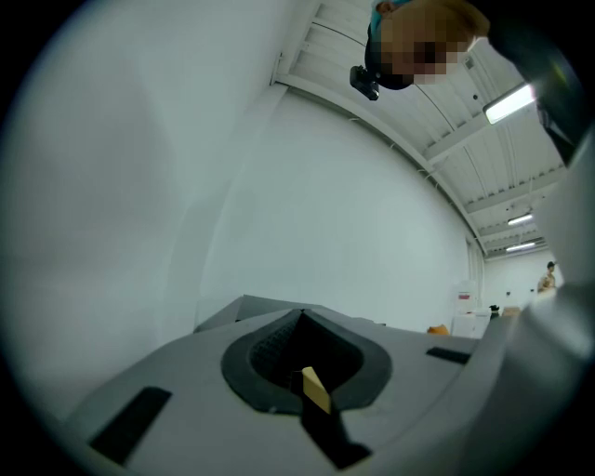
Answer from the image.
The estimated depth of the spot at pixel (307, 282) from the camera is 26.1 in.
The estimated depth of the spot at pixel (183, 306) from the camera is 16.4 in.
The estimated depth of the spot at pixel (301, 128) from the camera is 34.5 in.
